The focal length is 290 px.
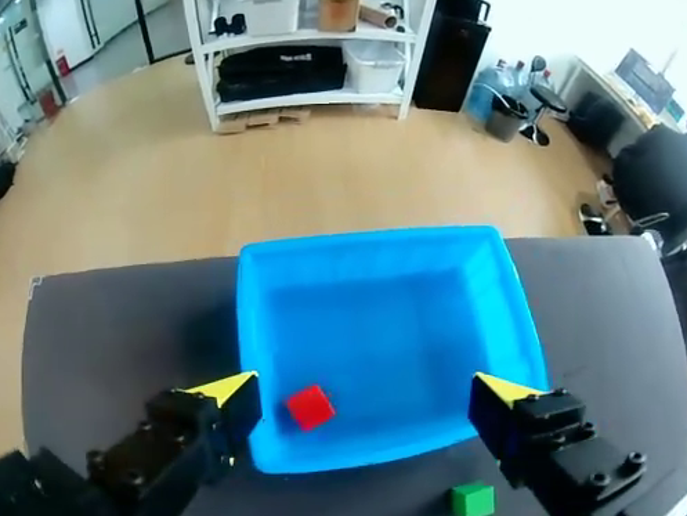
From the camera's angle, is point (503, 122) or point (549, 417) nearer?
point (549, 417)

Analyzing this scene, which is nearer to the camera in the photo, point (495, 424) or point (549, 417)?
point (549, 417)

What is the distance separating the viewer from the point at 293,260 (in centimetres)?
23.4

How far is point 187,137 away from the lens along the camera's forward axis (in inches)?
57.23

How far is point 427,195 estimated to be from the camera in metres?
1.299

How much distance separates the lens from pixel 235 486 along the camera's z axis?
18.9cm

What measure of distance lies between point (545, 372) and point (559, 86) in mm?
2569

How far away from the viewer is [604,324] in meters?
0.273

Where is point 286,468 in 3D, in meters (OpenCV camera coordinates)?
(-0.038, 0.130, 0.145)

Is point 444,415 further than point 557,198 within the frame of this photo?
No

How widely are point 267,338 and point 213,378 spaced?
7.0 cm

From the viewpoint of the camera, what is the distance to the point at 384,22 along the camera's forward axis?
107.3cm

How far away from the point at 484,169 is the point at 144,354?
1.657 metres

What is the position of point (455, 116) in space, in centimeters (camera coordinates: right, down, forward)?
(72.1, -94.4, 166.3)

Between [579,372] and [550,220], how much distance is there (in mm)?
1403

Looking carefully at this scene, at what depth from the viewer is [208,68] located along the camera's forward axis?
119.3 centimetres

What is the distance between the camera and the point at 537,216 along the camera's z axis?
1.302 metres

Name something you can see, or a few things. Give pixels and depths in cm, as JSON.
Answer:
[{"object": "green cube", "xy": [469, 501], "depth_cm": 16.3}, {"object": "blue plastic box", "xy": [379, 275], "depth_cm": 27.9}, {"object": "red cube", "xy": [311, 407], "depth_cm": 19.7}]
